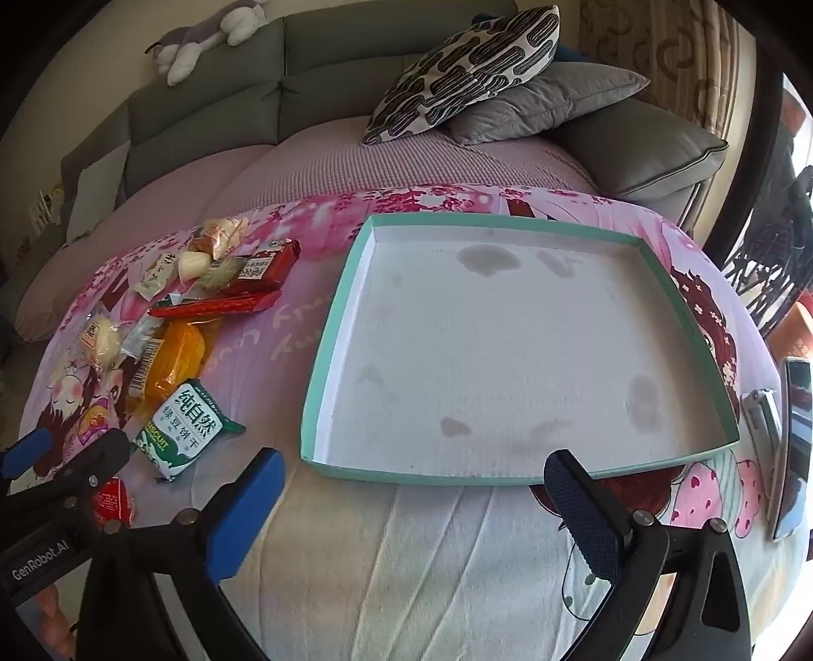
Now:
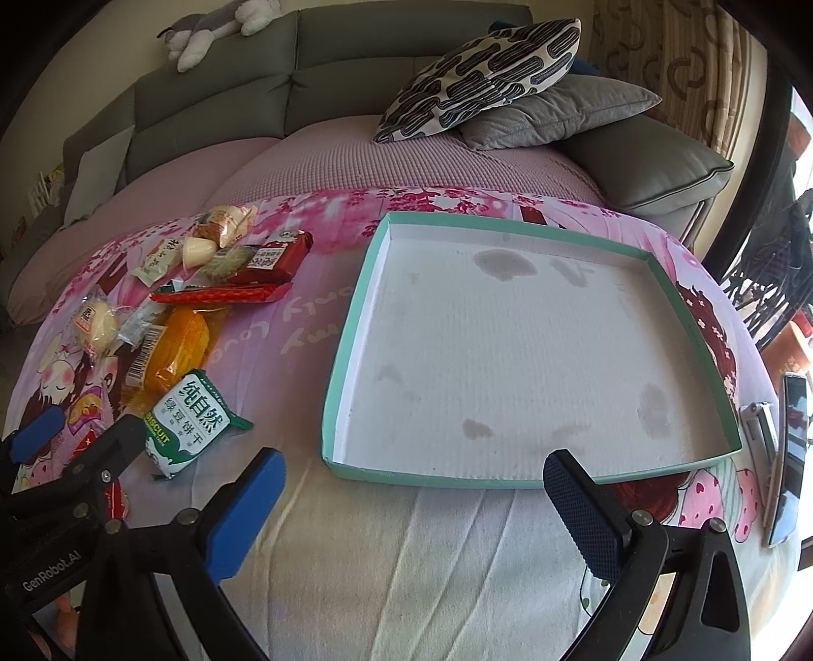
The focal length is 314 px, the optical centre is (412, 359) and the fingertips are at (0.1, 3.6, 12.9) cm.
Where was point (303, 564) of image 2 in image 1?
[291, 558]
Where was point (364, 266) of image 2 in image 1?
[344, 270]
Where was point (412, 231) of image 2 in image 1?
[396, 232]
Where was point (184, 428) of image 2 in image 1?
[181, 434]
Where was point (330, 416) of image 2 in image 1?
[309, 418]
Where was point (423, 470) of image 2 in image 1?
[401, 468]
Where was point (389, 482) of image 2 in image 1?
[370, 480]
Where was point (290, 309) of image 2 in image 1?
[279, 317]
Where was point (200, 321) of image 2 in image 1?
[196, 333]
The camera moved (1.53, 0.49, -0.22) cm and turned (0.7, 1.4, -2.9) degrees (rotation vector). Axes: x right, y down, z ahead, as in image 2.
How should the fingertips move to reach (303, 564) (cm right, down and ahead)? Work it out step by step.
Same point in image 1: (291, 558)
Lens distortion: too large to triangulate
Estimated depth ≈ 13.3 cm
Right of the camera ≈ -5.8 cm
Down from the camera ≈ 10.9 cm
Offset = (right, down, depth) - fingertips = (-5.8, 10.9, 13.3) - (0.1, 3.6, 12.9) = (-5.9, 7.3, 0.4) cm
Would closing now pinch that exact spot? no
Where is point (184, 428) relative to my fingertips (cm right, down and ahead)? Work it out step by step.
Same point in image 1: (181, 434)
Lens distortion: too large to triangulate
Estimated depth ≈ 14.8 cm
Right of the camera ≈ -13.6 cm
Down from the camera ≈ 4.2 cm
Offset = (right, down, depth) - fingertips = (-13.6, 4.2, 14.8) - (0.1, 3.6, 12.9) = (-13.7, 0.6, 1.9) cm
Would closing now pinch that exact spot? no
